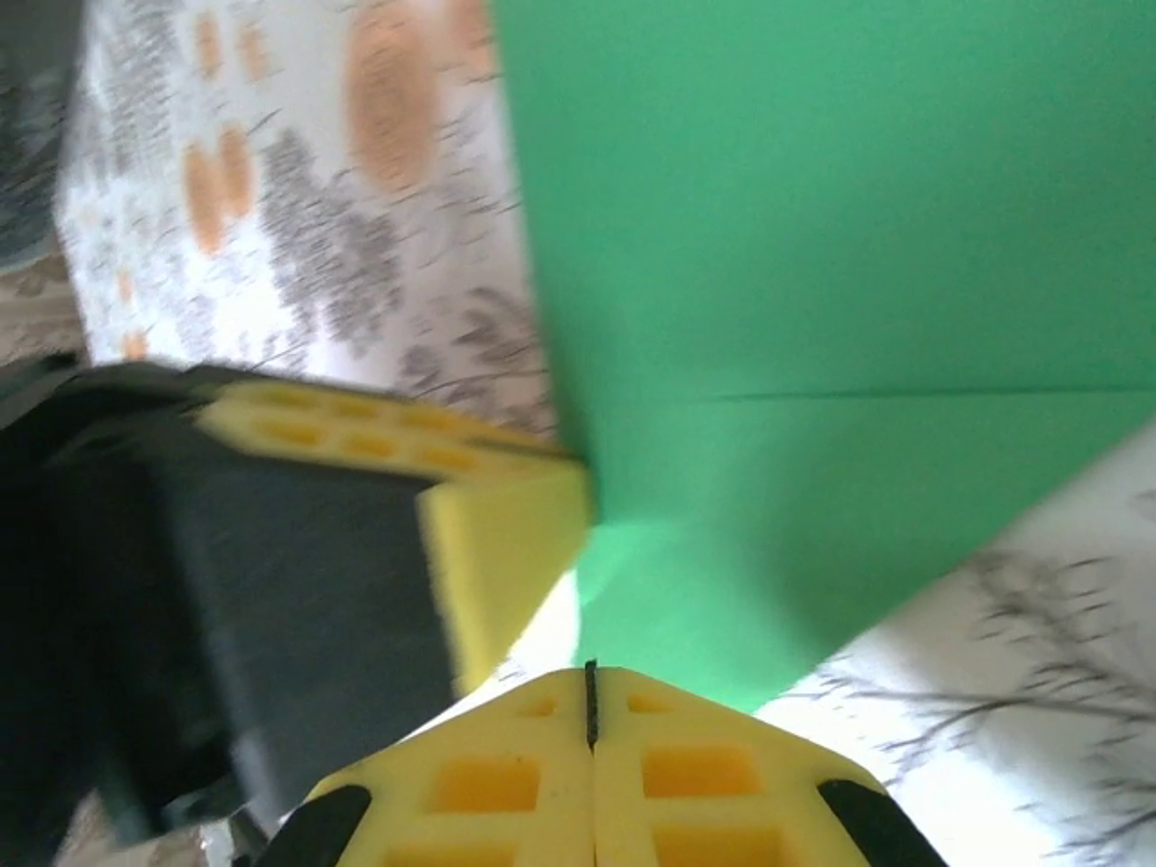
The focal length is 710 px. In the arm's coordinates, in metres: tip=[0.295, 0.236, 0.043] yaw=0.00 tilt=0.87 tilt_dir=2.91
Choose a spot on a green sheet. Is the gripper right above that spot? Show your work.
Green sheet: at (844, 233)
Going straight down, the gripper lands at: (736, 620)
Gap right in the picture ≈ 0.015 m
Gap up in the picture ≈ 0.059 m
Picture right, in the arm's axes = (cos(yaw), sin(yaw)) = (cos(0.00), sin(0.00)) = (1.000, 0.000)
Picture up, in the arm's axes = (-sin(yaw), cos(yaw)) = (0.000, 1.000)
Move = gap right × picture right + gap up × picture up = 0.015 × (1.000, 0.000) + 0.059 × (0.000, 1.000) = (0.015, 0.059) m
New position = tip + move = (0.295, 0.236) + (0.015, 0.059) = (0.310, 0.295) m
Length of the move = √(0.015² + 0.059²) = 0.061 m
Lined up (within 0.02 m)? 0.061 ≥ 0.02, so no
